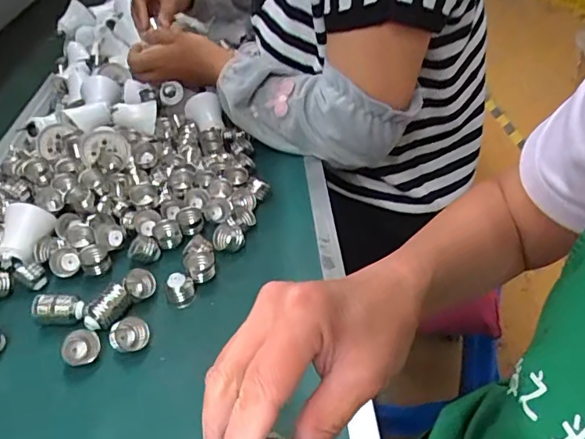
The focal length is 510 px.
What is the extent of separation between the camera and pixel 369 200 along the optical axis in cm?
67.9

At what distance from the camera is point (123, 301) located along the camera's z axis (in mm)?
439

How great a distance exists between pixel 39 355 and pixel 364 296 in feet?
1.02

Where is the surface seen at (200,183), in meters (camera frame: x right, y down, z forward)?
(-0.102, -0.040, 0.564)

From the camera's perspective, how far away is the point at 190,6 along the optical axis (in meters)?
0.79

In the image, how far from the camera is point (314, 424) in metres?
0.22

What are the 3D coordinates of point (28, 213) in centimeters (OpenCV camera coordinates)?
(-26.0, -0.6, 50.2)

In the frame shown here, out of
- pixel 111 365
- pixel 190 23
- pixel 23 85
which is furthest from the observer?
pixel 23 85

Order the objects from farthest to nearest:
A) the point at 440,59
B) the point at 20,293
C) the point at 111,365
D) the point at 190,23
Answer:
the point at 190,23 → the point at 440,59 → the point at 20,293 → the point at 111,365

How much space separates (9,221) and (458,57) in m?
0.52

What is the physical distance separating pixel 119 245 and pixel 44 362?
13.8 centimetres

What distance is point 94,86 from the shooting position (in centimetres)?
69.5

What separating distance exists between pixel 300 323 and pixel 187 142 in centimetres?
45.4

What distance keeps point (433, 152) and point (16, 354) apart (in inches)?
20.95

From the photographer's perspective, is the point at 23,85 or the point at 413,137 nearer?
the point at 413,137

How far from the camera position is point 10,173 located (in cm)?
56.6

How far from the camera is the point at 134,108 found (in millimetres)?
650

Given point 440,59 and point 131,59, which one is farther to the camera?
point 131,59

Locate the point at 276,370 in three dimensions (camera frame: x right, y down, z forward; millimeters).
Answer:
(-6, 62, 209)

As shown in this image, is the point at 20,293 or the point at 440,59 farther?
the point at 440,59

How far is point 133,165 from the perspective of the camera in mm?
580

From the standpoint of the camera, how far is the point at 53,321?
43.5 cm

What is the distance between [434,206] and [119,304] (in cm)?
43.6
